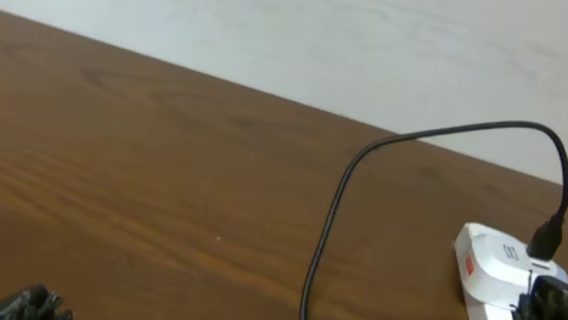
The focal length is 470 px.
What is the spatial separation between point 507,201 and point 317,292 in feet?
0.919

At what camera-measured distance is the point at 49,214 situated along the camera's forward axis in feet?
1.125

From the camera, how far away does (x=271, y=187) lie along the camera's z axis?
1.418 ft

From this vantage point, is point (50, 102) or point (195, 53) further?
point (195, 53)

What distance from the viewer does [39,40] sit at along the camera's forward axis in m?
0.604

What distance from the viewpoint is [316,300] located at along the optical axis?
1.071 feet

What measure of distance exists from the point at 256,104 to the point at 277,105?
0.028 meters

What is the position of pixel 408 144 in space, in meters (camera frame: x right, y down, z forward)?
(0.152, -0.019, 0.572)

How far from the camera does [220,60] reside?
0.623 metres

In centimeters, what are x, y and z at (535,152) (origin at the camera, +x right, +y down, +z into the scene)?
(32.2, -0.9, 59.5)

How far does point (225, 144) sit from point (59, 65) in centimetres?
24.5

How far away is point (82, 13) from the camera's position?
633mm

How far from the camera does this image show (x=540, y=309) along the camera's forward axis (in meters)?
0.089

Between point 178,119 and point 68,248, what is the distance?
8.53 inches

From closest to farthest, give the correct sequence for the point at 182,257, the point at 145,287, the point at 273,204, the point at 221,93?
the point at 145,287 → the point at 182,257 → the point at 273,204 → the point at 221,93

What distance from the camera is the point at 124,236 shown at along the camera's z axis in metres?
0.340

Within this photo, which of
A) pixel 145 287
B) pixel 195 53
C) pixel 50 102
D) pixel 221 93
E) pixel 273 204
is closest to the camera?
pixel 145 287

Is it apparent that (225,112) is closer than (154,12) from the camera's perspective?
Yes

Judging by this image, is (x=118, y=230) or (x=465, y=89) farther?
(x=465, y=89)

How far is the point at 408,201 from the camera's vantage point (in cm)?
46.2

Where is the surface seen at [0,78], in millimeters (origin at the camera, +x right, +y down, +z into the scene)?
(-308, -89, 500)

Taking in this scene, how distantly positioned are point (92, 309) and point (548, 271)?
30.7 centimetres

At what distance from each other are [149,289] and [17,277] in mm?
81
